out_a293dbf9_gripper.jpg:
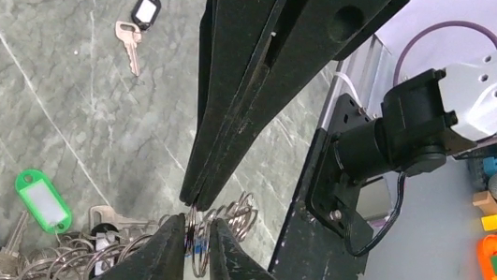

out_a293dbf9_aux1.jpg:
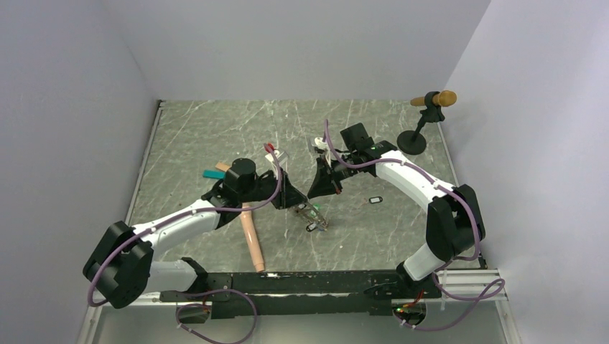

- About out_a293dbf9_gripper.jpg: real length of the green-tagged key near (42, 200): 0.05 m.
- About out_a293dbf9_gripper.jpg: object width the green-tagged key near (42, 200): 0.02 m.
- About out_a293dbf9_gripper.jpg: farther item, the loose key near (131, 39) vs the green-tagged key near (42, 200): The loose key.
